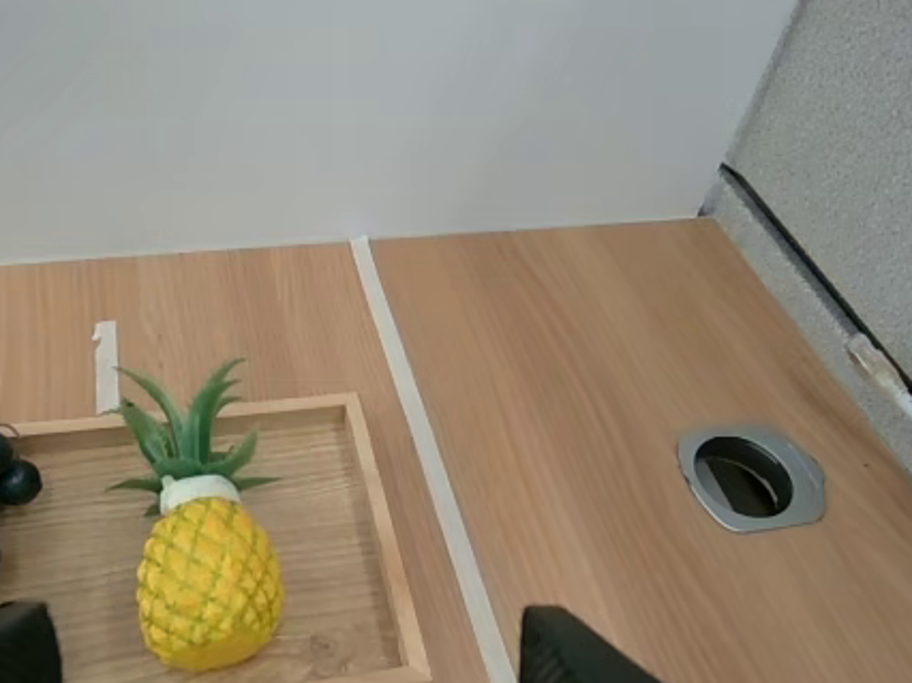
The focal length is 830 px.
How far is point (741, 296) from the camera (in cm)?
55.4
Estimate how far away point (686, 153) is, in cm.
56.7
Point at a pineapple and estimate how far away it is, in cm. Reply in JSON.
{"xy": [210, 589], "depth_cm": 31.5}
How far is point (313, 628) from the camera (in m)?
0.370
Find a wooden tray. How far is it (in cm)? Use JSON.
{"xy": [347, 654], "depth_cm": 36.3}
